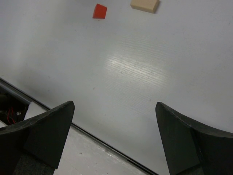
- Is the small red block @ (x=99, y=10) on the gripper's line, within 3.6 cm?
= nope
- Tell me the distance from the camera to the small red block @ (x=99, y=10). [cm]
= 36.2
